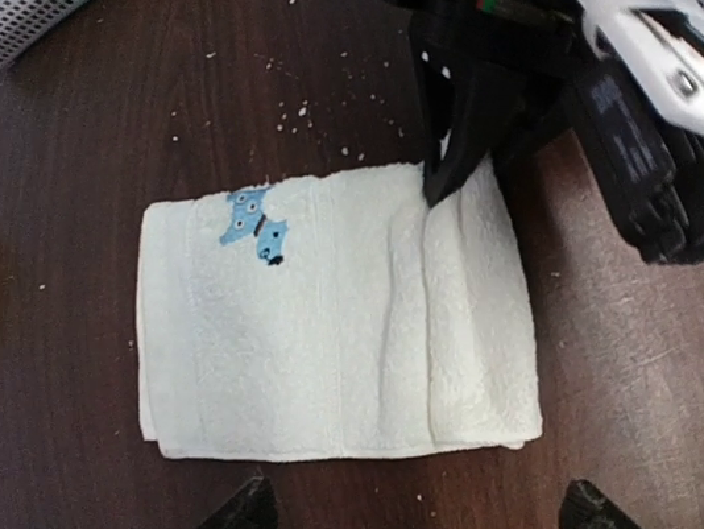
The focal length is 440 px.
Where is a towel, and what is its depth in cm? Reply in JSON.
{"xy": [328, 317], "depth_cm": 19.7}
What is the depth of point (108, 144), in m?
0.260
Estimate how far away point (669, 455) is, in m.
0.167
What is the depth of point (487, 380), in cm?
16.4
